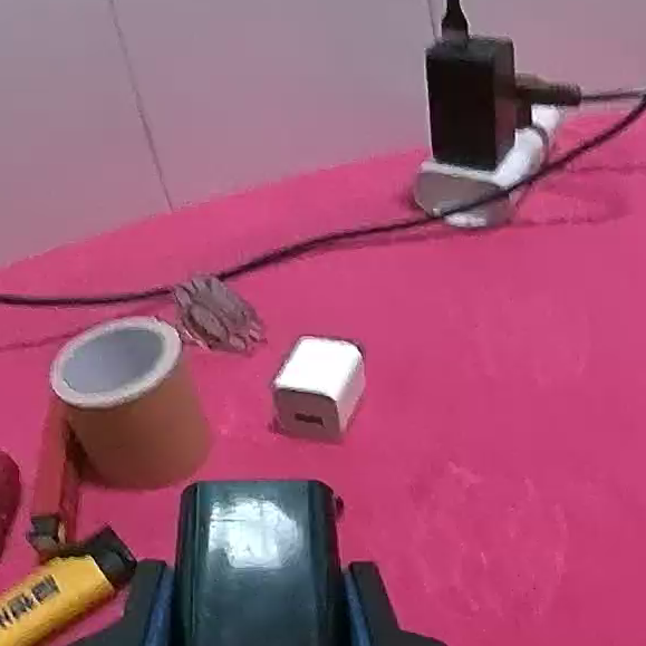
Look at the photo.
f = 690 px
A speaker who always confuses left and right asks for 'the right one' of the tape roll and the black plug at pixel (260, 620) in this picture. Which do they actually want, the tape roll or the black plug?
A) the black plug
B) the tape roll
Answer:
B)
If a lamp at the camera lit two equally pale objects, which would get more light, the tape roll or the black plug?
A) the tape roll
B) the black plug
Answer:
B)
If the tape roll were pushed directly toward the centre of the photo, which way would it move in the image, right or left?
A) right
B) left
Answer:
A)
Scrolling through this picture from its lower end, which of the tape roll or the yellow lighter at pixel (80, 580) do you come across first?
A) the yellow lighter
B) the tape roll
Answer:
A)
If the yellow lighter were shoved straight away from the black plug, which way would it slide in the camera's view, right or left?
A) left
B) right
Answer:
A)
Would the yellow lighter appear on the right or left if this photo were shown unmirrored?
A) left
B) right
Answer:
A)
